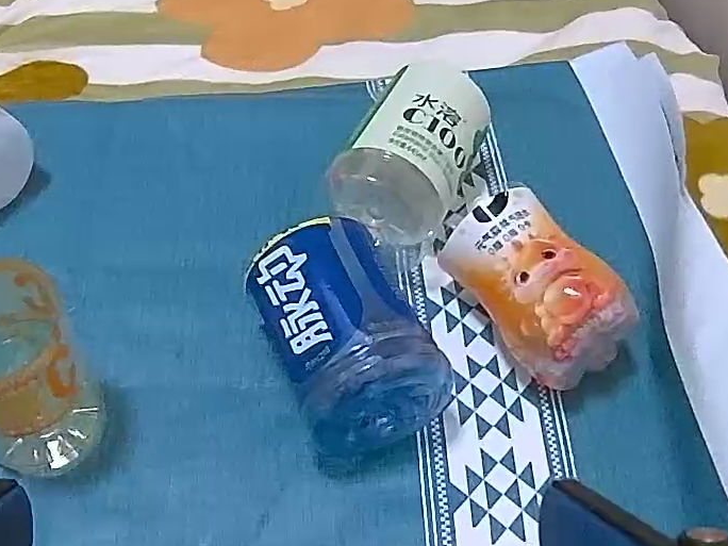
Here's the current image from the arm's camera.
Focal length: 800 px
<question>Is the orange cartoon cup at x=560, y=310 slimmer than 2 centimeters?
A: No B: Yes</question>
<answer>A</answer>
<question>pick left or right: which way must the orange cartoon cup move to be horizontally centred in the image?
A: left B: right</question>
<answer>A</answer>
